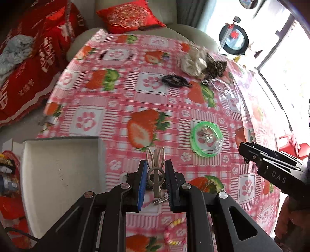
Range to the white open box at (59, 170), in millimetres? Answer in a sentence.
The depth is 164 millimetres.

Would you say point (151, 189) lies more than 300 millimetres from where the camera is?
No

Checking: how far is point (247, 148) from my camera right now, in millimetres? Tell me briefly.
Estimated at 145 millimetres.

